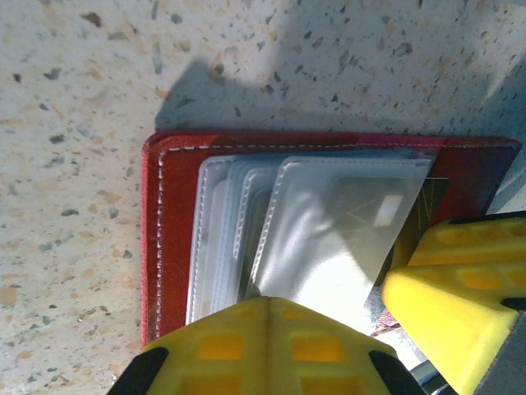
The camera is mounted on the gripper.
Give the two-axis move, ignoring depth, that centers the gripper on the top card @ (353, 222).
Answer: right by 26 mm, up by 22 mm
How much does the wrist need to advance for the fingertips to be even with the top card @ (353, 222)?
Answer: about 16 mm
